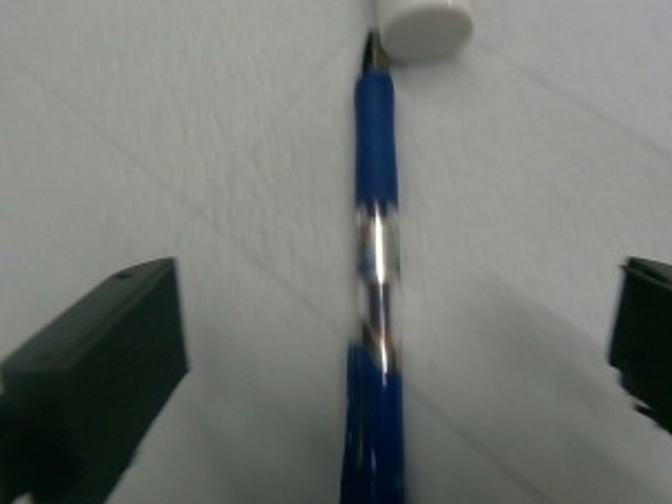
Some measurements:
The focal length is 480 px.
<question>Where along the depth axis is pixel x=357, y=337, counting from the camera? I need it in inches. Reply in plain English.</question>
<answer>I'd estimate 5 in.</answer>
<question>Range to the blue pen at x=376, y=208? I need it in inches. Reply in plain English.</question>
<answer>I'd estimate 5 in.</answer>
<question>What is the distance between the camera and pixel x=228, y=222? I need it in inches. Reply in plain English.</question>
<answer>6 in, roughly.</answer>
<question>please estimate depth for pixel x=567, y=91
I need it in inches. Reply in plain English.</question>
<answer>Somewhere near 5 in.</answer>
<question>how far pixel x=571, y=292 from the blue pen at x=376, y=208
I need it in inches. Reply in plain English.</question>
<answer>Somewhere around 2 in.</answer>
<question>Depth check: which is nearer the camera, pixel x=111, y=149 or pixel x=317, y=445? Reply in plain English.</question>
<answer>Looks like pixel x=317, y=445.</answer>
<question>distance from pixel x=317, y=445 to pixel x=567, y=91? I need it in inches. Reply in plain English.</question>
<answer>Best guess: 5 in.</answer>
